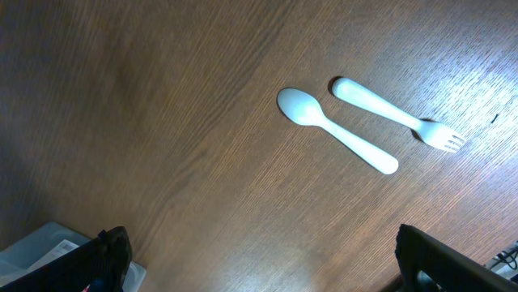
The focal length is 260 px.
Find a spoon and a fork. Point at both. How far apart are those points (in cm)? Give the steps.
Spoon: at (299, 105), depth ≈ 28.2 cm
Fork: at (439, 136), depth ≈ 27.7 cm
Offset in the image plane ≈ 15.2 cm
Depth offset = 28.2 - 27.7 = 0.5 cm
Distance = √(offset in the image plane² + depth offset²) = √(15.2² + 0.5²) = 15.2 cm
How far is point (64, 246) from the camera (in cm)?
35.6
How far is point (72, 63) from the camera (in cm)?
30.4
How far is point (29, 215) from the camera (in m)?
0.392
